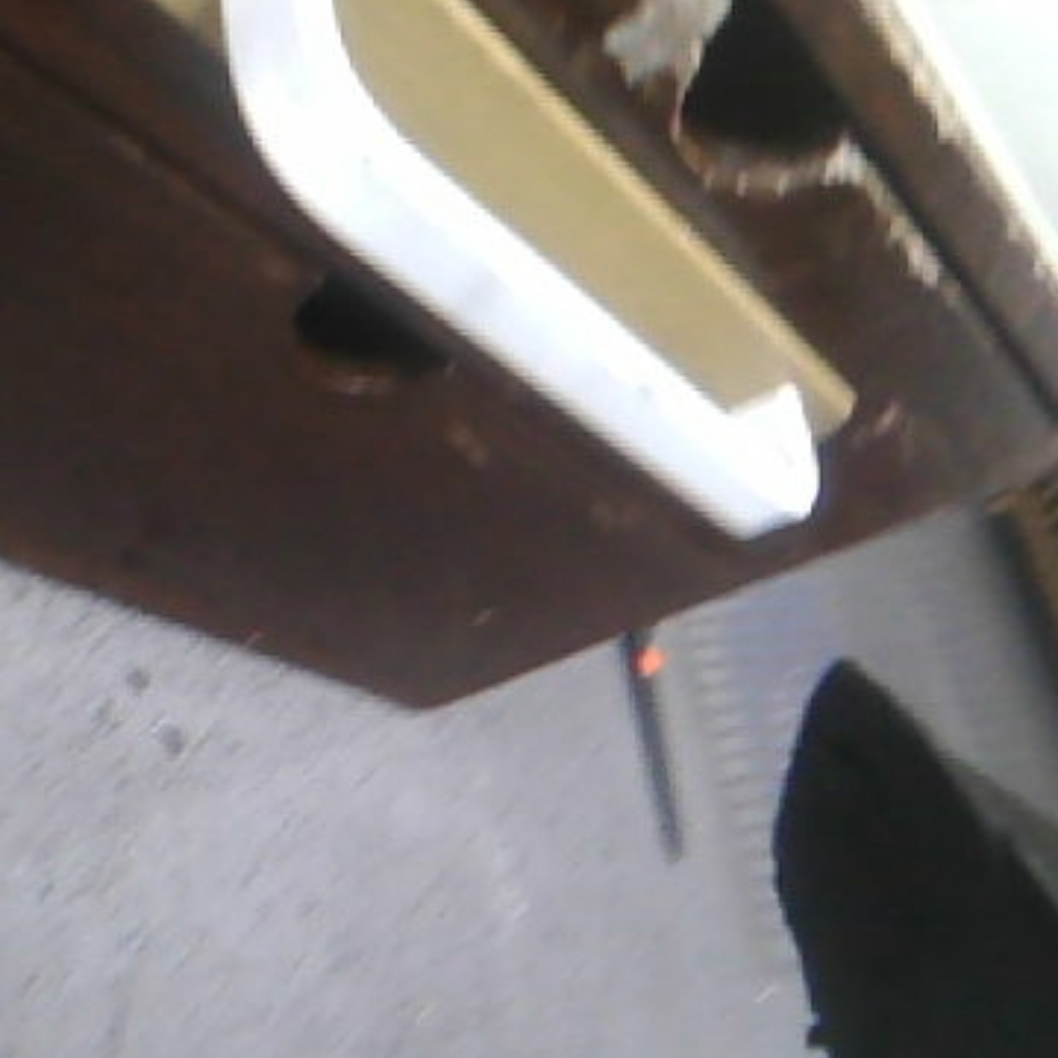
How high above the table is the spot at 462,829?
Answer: 0.0 centimetres
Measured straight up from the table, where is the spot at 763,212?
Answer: 18.3 centimetres
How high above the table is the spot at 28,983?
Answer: 0.0 centimetres
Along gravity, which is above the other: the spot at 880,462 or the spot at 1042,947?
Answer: the spot at 1042,947
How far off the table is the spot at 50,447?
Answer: 5.3 centimetres
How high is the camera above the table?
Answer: 22.7 centimetres
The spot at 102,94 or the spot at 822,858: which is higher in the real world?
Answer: the spot at 822,858
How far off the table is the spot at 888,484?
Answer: 16.7 centimetres
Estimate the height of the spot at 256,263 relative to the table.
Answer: 11.6 centimetres
